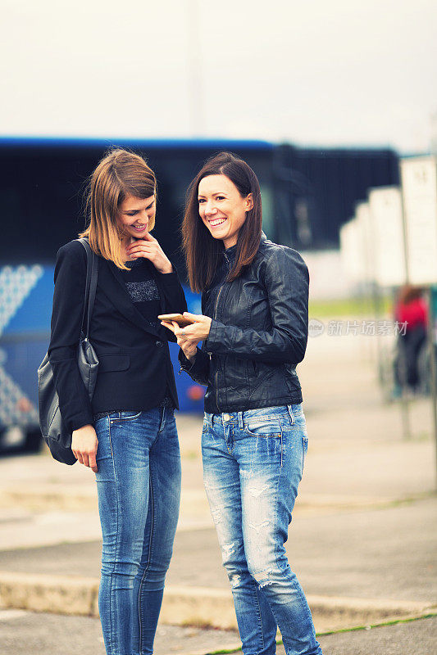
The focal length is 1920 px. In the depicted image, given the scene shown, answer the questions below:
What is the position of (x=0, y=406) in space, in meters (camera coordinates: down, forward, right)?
(0.89, 21.50, -2.44)

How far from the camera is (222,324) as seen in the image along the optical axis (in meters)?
6.17

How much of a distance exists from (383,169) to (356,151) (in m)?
0.99

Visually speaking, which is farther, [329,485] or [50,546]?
[329,485]

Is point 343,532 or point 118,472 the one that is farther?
point 343,532

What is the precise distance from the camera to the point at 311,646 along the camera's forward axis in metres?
6.17

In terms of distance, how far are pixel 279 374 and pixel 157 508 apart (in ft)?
2.29

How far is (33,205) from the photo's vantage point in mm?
22469

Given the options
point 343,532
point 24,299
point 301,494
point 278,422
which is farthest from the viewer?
point 24,299

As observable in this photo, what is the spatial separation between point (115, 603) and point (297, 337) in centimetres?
106

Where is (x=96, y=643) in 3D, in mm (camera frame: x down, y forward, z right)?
(1416, 8609, -547)

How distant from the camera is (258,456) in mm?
6141

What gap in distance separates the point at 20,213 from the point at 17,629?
13.8m

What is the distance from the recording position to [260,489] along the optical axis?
613 centimetres

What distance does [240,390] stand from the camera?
20.4 ft

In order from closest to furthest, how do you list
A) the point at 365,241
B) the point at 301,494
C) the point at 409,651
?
the point at 409,651 < the point at 301,494 < the point at 365,241

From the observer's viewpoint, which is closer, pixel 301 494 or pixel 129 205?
pixel 129 205

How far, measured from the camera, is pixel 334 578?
379 inches

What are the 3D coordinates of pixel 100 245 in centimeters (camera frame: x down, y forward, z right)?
(-27, 629, -39)

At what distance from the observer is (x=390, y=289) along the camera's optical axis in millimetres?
33406

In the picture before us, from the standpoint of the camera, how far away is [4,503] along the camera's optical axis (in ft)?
53.8

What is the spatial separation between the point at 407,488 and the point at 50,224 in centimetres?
910

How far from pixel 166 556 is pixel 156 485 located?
0.30 meters
